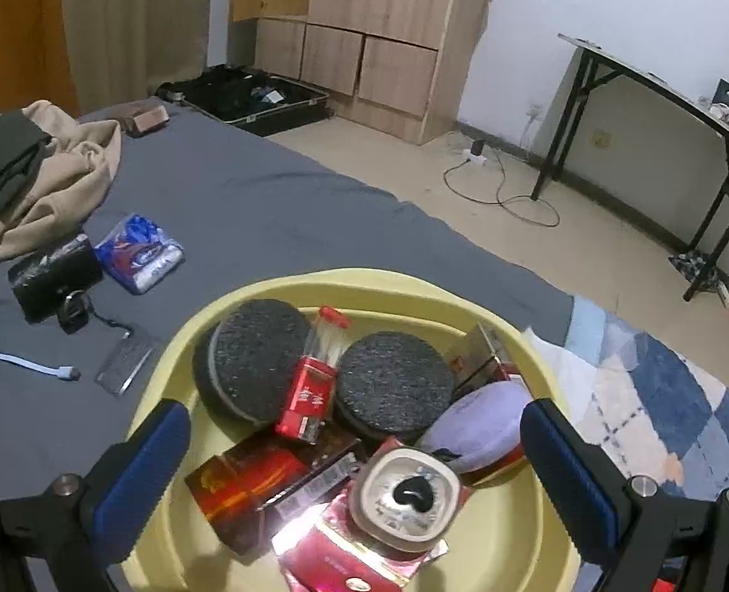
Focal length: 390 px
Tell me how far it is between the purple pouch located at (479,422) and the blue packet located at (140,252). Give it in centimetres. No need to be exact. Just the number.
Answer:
29
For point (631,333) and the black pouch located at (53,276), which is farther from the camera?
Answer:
point (631,333)
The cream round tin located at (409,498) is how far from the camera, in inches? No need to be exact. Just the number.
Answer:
6
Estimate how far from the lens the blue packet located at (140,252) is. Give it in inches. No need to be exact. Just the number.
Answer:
11
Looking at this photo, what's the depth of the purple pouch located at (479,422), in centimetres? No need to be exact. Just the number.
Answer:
17
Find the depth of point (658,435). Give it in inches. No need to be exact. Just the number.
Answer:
10
